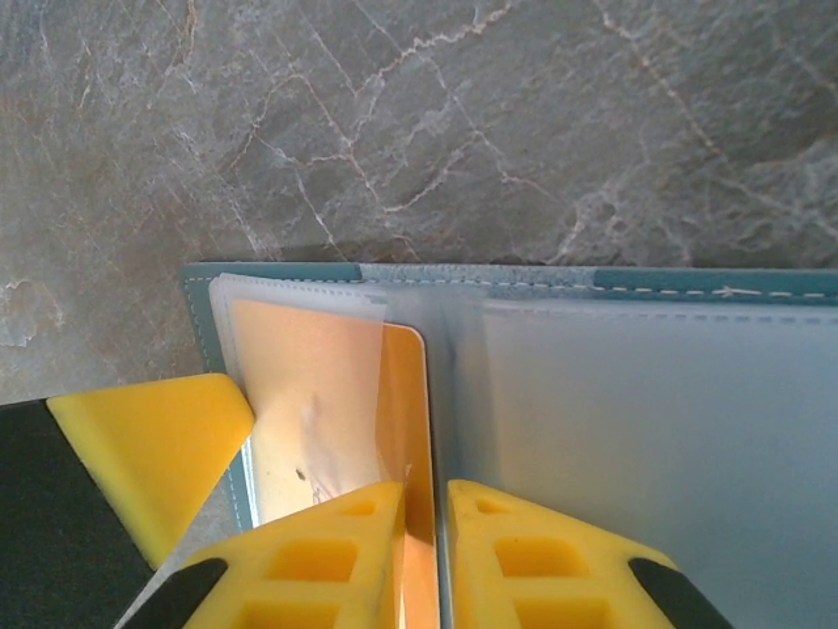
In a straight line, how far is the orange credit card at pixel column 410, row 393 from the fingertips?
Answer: Looks like 0.8 in.
